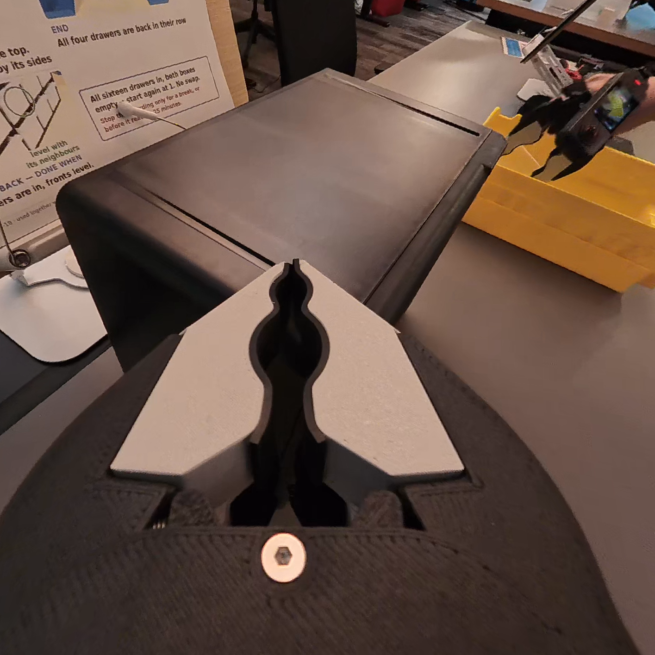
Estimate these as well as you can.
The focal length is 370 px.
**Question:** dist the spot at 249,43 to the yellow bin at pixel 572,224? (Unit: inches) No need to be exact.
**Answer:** 112 in

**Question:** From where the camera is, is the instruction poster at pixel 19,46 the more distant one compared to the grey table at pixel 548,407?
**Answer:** no

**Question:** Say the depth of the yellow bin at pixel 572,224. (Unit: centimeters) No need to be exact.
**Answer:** 51 cm

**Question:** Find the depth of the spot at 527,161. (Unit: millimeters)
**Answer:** 647 mm

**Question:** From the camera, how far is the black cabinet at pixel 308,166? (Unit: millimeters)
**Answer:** 203 mm

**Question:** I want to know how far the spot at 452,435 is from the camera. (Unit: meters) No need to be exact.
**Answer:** 0.07 m

